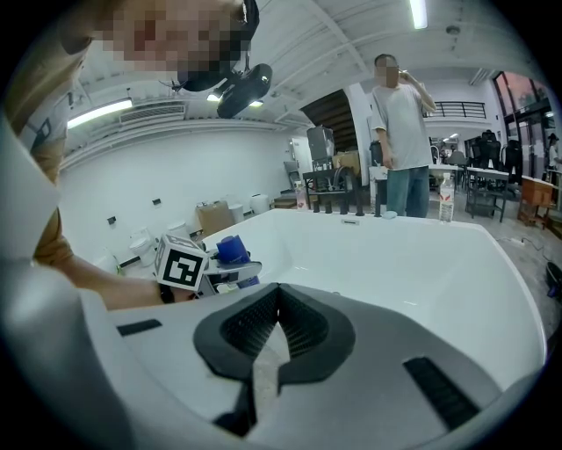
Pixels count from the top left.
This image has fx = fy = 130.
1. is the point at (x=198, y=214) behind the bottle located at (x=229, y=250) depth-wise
yes
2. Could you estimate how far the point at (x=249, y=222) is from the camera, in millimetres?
It's 1079 millimetres away.
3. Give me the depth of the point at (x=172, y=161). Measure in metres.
The camera is 2.403 metres from the point at (x=172, y=161).
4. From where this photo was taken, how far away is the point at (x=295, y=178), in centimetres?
Maybe 456.1 centimetres.
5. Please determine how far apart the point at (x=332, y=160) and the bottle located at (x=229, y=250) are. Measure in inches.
Around 121.4 inches.
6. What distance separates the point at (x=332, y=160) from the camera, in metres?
Roughly 2.707 metres.
